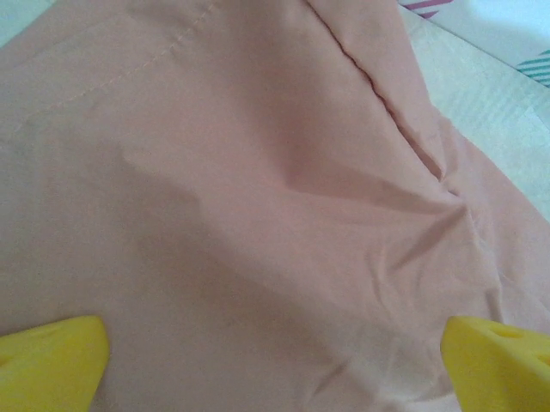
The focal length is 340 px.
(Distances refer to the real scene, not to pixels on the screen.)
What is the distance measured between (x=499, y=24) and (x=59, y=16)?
221 millimetres

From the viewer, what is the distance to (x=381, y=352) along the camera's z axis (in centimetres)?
13.8

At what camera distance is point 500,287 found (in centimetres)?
18.2

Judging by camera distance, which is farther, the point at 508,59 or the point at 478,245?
the point at 508,59

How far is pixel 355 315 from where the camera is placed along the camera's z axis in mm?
134

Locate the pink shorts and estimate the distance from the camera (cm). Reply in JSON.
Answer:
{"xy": [258, 189], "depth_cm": 12.4}

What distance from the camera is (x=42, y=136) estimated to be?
9.4 cm

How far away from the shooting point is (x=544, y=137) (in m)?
0.23

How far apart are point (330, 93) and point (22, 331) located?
0.14 meters

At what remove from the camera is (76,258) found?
94mm

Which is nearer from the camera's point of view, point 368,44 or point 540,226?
point 368,44

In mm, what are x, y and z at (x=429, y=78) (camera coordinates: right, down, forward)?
(86, -70, 182)

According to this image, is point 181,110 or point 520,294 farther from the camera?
point 520,294

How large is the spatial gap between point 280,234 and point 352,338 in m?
0.05

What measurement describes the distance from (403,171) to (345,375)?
0.09 meters

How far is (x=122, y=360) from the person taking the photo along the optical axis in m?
0.10

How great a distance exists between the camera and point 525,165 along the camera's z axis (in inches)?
8.54

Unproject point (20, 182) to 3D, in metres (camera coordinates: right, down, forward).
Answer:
(-0.068, -0.007, 0.090)
